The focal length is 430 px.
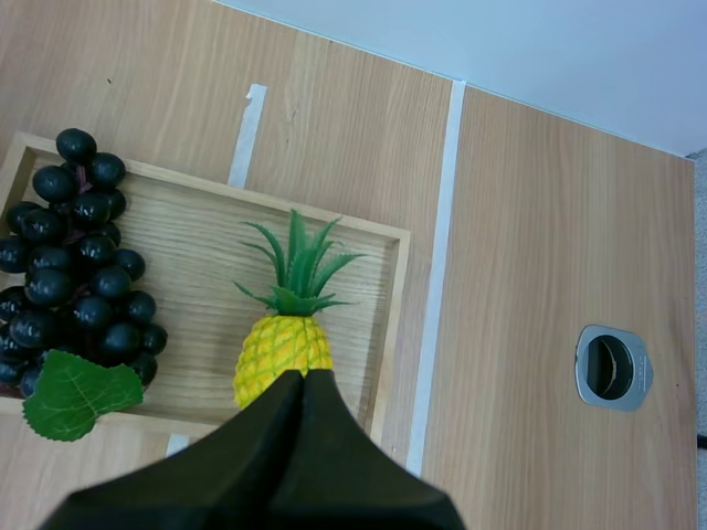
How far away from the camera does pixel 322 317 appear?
0.30m

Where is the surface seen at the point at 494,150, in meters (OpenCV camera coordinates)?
(0.120, -0.104, 0.372)

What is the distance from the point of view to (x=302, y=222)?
0.25m

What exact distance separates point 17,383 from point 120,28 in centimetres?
25.0

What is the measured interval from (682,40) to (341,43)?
24.7cm

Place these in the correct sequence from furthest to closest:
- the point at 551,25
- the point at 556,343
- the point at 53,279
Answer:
the point at 556,343, the point at 551,25, the point at 53,279

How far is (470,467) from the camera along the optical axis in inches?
12.75

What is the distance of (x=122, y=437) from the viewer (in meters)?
0.27

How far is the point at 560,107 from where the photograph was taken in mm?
388

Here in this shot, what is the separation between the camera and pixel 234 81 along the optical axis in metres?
0.32

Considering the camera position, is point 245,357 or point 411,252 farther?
point 411,252

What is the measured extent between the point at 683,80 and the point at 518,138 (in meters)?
0.12

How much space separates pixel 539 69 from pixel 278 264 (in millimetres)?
266

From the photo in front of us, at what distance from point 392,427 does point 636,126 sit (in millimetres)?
354

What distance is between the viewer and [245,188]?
1.025 ft

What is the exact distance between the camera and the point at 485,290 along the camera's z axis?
0.35 m

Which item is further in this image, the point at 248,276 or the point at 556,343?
the point at 556,343

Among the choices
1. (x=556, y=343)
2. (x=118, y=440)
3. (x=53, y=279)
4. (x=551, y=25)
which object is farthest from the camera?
(x=556, y=343)

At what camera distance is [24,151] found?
0.846 ft

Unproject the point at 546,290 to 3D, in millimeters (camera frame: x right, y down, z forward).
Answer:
(162, 18, 365)

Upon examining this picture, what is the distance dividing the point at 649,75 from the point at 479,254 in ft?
0.63

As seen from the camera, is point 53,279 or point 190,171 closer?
point 53,279

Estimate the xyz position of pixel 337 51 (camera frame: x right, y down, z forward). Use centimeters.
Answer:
(-1.5, -17.9, 34.9)
